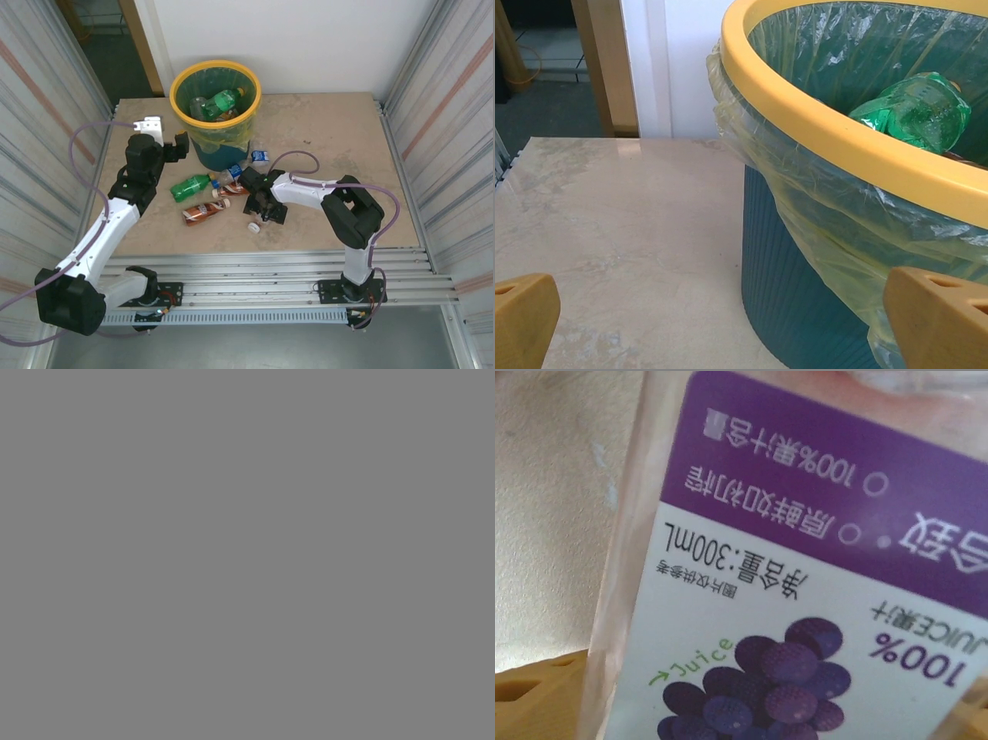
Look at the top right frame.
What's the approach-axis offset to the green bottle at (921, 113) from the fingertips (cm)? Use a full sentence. Counting only the direction the gripper points, the green bottle at (921, 113) is ahead of the jaw tips by 12.9cm.
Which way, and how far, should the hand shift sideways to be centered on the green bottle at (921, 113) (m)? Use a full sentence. The left-right offset of the green bottle at (921, 113) with respect to the end effector is 0.127m right.
